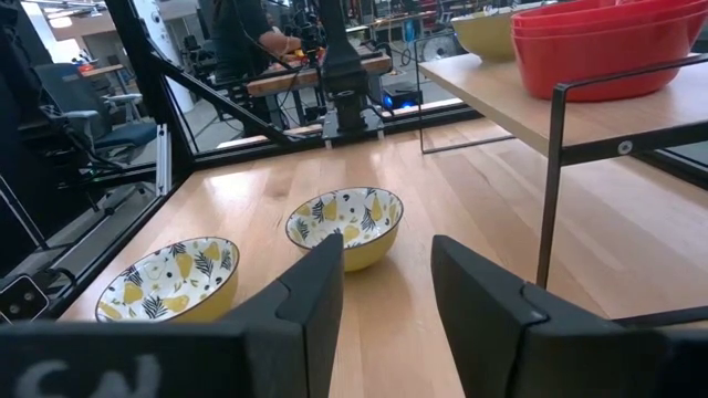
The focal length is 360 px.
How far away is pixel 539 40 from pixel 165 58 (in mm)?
729

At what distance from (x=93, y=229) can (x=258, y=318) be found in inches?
24.91

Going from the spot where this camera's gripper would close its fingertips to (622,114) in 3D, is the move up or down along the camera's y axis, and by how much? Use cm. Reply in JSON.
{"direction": "up", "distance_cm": 7.1}

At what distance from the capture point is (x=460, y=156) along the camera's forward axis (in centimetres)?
57.6

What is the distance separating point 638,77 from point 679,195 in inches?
9.51

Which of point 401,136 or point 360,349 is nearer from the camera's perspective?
point 360,349

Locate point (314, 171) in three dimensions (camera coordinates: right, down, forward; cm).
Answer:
(-7.1, -5.2, 64.0)

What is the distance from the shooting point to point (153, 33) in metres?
0.75

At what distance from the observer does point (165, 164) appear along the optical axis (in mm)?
743

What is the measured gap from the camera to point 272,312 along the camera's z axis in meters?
0.06

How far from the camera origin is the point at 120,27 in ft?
2.25

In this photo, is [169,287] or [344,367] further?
[169,287]

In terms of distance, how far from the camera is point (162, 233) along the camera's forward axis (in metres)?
0.54

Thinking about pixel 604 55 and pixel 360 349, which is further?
pixel 360 349

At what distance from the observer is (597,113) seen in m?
0.22

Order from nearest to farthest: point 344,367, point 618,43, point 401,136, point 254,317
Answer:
point 254,317 → point 618,43 → point 344,367 → point 401,136

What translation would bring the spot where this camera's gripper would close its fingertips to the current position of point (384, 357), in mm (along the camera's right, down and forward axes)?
(12, 102, 168)

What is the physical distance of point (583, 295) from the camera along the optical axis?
0.29m

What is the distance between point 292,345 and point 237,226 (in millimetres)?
487

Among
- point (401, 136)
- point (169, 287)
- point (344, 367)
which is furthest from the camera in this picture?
point (401, 136)

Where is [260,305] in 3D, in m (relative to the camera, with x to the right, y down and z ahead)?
(-0.017, 0.019, 0.065)

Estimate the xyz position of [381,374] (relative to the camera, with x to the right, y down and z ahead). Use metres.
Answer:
(0.020, 0.128, 0.265)

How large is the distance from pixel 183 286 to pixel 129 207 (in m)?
0.46

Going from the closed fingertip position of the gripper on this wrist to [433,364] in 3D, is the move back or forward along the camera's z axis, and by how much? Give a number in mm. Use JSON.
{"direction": "forward", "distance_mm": 155}

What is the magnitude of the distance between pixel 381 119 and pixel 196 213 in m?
0.40

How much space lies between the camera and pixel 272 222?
0.50 meters

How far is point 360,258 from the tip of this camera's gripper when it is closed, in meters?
0.23
